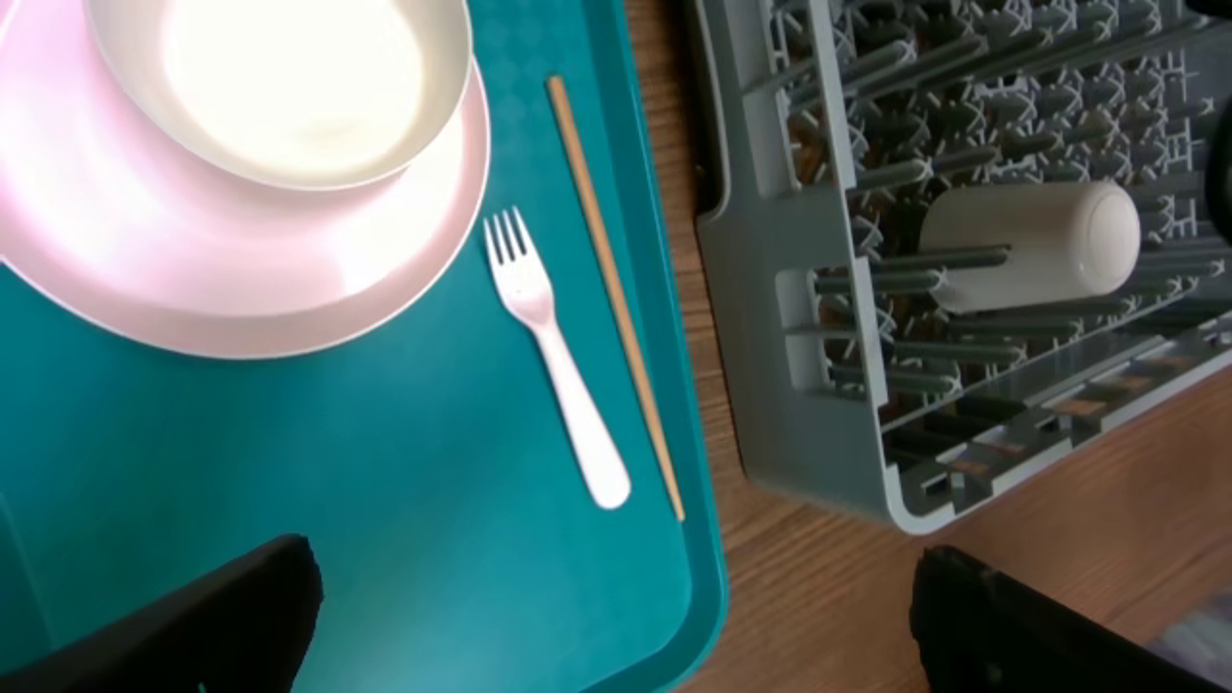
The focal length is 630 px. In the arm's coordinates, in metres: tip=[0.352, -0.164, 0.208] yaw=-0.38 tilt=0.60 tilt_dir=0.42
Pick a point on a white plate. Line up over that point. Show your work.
White plate: at (228, 268)
Going straight down, the gripper lands at: (418, 402)
Offset right in the picture: about -0.075 m
Offset up in the picture: about 0.057 m
Picture right, in the arm's axes = (cos(yaw), sin(yaw)) = (cos(-0.38), sin(-0.38)) = (0.929, -0.371)
Picture up, in the arm's axes = (-sin(yaw), cos(yaw)) = (0.371, 0.929)
Move = offset right * picture right + offset up * picture up = -0.075 * (0.929, -0.371) + 0.057 * (0.371, 0.929) = (-0.049, 0.081) m
New position = tip + move = (0.352, -0.164) + (-0.049, 0.081) = (0.303, -0.083) m
Length of the move = sqrt((-0.049)^2 + 0.081^2) = 0.095 m
Lined up before the move (within 0.02 m)? 0.095 >= 0.02, so no
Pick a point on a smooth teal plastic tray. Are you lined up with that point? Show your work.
Smooth teal plastic tray: at (378, 445)
Going straight down, the gripper lands at: (418, 402)
Offset right in the picture: about -0.017 m
Offset up in the picture: about -0.019 m
Picture right, in the arm's axes = (cos(yaw), sin(yaw)) = (cos(-0.38), sin(-0.38)) = (0.929, -0.371)
Picture up, in the arm's axes = (-sin(yaw), cos(yaw)) = (0.371, 0.929)
Move = offset right * picture right + offset up * picture up = -0.017 * (0.929, -0.371) + (-0.019) * (0.371, 0.929) = (-0.023, -0.011) m
New position = tip + move = (0.352, -0.164) + (-0.023, -0.011) = (0.329, -0.175) m
Length of the move = sqrt((-0.023)^2 + (-0.011)^2) = 0.025 m
Lined up (within 0.02 m)? 0.025 >= 0.02, so no
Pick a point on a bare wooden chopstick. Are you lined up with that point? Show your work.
Bare wooden chopstick: at (563, 106)
Going straight down, the gripper lands at: (418, 402)
Offset right in the picture: about 0.066 m
Offset up in the picture: about 0.142 m
Picture right, in the arm's axes = (cos(yaw), sin(yaw)) = (cos(-0.38), sin(-0.38)) = (0.929, -0.371)
Picture up, in the arm's axes = (-sin(yaw), cos(yaw)) = (0.371, 0.929)
Move = offset right * picture right + offset up * picture up = 0.066 * (0.929, -0.371) + 0.142 * (0.371, 0.929) = (0.114, 0.107) m
New position = tip + move = (0.352, -0.164) + (0.114, 0.107) = (0.466, -0.057) m
Length of the move = sqrt(0.114^2 + 0.107^2) = 0.156 m
Lined up (within 0.02 m)? 0.156 >= 0.02, so no
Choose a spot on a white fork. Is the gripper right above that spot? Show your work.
White fork: at (524, 285)
Going straight down, the gripper lands at: (418, 402)
Offset right in the picture: about 0.048 m
Offset up in the picture: about 0.055 m
Picture right, in the arm's axes = (cos(yaw), sin(yaw)) = (cos(-0.38), sin(-0.38)) = (0.929, -0.371)
Picture up, in the arm's axes = (-sin(yaw), cos(yaw)) = (0.371, 0.929)
Move = offset right * picture right + offset up * picture up = 0.048 * (0.929, -0.371) + 0.055 * (0.371, 0.929) = (0.065, 0.033) m
New position = tip + move = (0.352, -0.164) + (0.065, 0.033) = (0.417, -0.131) m
Length of the move = sqrt(0.065^2 + 0.033^2) = 0.073 m
Lined up (within 0.02 m)? 0.073 >= 0.02, so no
